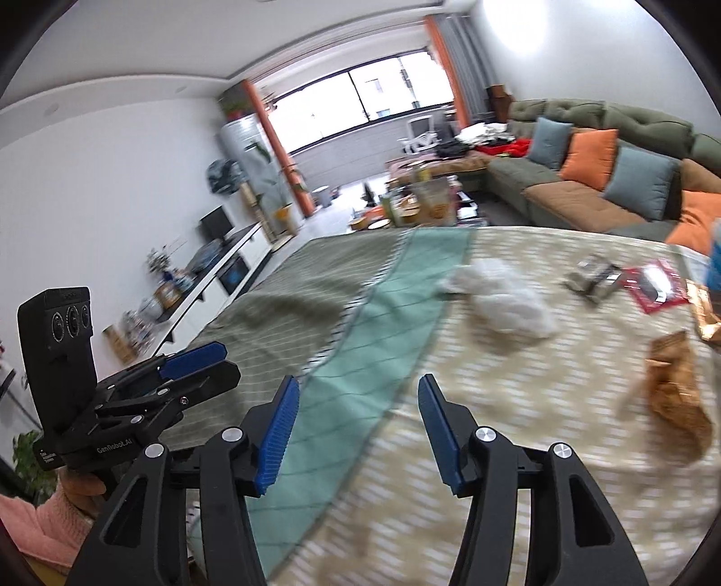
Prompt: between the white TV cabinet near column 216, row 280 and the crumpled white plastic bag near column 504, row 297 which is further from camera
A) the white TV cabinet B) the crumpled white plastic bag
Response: A) the white TV cabinet

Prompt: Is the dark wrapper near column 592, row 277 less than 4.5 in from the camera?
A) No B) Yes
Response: A) No

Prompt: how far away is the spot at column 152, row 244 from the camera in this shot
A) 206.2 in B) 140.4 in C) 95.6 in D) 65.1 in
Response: D) 65.1 in

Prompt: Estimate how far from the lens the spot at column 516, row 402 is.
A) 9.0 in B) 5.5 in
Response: B) 5.5 in

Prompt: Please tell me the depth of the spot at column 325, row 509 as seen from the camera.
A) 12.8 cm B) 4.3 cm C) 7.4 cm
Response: A) 12.8 cm

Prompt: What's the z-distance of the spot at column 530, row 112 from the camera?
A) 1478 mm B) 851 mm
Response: A) 1478 mm

